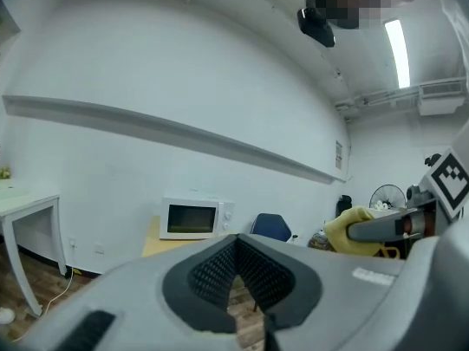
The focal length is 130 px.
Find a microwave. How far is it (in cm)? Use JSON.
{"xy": [190, 215], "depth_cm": 67.4}
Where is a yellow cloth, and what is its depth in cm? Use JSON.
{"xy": [336, 229], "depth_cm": 14.6}
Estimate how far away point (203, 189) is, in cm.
120.1
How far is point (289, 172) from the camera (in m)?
1.75
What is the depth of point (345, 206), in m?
2.29
